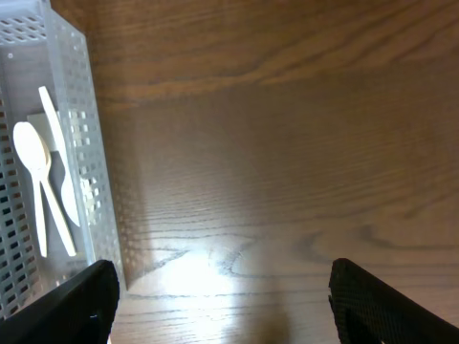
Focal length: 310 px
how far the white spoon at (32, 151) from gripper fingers 33.3 cm
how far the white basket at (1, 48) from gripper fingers 39.0 cm
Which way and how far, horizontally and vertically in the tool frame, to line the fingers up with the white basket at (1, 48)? left: 24.6 cm / up: 5.3 cm
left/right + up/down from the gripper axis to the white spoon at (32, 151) left: 21.1 cm / down: 5.4 cm
